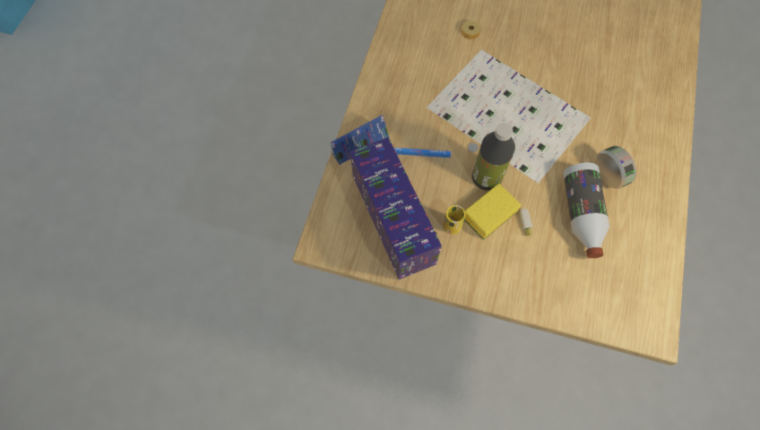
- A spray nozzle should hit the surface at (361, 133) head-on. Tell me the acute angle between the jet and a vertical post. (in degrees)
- 61 deg
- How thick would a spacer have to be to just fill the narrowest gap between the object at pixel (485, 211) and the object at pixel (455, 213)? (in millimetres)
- 8mm
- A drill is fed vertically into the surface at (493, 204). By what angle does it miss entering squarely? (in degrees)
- 0 deg
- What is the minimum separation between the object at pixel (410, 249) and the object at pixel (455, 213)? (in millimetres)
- 45mm
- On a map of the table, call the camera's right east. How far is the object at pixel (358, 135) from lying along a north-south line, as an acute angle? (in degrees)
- 59 deg
